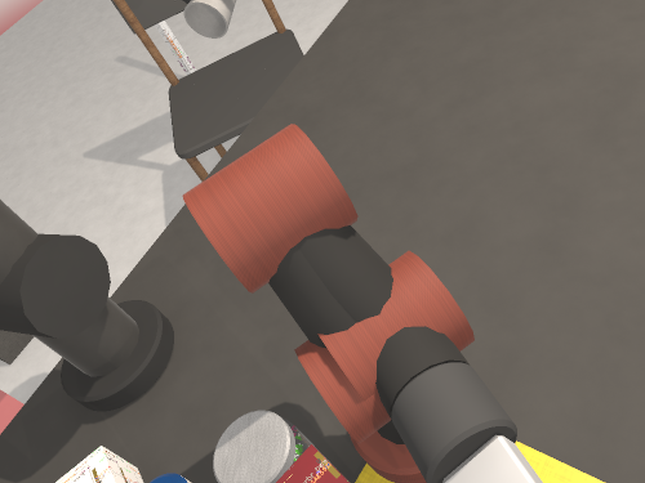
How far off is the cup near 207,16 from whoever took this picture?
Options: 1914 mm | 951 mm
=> 951 mm
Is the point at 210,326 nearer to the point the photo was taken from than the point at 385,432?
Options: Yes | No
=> No
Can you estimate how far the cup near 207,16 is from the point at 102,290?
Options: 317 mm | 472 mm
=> 472 mm
